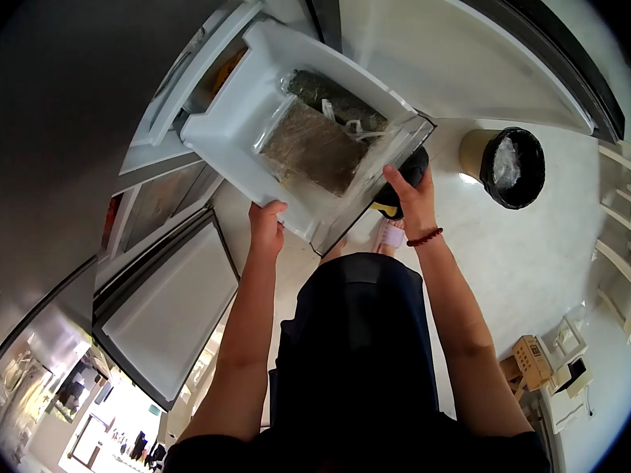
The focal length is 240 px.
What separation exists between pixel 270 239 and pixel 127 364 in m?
0.518

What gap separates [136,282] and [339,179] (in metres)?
0.613

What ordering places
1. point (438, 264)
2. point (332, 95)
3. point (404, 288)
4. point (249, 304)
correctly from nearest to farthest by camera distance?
1. point (438, 264)
2. point (249, 304)
3. point (332, 95)
4. point (404, 288)

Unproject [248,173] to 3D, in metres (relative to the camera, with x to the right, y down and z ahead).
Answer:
(-0.137, -0.130, 0.473)

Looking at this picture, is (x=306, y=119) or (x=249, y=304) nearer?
(x=249, y=304)

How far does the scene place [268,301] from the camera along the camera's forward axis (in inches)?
15.75

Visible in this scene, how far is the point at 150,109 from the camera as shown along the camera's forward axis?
0.329 m

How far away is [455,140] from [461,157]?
0.077 m

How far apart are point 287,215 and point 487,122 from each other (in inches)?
37.41

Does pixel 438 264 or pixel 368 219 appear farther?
pixel 368 219

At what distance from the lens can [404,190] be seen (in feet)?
1.104

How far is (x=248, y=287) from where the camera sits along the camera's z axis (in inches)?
15.30

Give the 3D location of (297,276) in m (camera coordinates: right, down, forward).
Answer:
(-0.085, 0.195, 1.170)

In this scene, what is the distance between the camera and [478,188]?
0.912 meters

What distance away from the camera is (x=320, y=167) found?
514mm

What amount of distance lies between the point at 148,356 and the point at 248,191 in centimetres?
56.5

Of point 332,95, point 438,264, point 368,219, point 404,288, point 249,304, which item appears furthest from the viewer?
point 368,219

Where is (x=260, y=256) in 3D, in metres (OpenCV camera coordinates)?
(-0.092, 0.034, 0.403)

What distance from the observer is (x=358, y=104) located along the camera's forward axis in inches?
18.77

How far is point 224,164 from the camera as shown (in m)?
0.454

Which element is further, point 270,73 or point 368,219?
point 368,219

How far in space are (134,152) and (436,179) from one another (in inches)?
39.35

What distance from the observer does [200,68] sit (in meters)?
0.273
